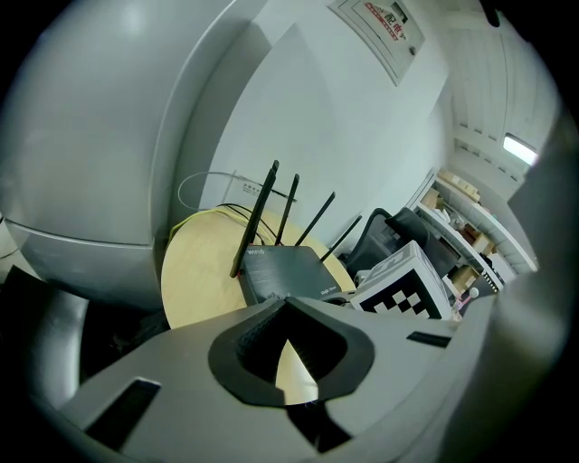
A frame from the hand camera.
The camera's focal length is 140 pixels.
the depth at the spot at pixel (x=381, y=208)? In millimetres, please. 819mm
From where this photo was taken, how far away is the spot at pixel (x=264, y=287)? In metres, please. 0.233m
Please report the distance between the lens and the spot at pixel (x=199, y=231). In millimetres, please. 298mm
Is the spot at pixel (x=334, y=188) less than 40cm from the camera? nope
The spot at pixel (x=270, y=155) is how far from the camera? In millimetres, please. 493mm
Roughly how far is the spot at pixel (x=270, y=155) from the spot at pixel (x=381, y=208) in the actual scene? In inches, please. 31.1in
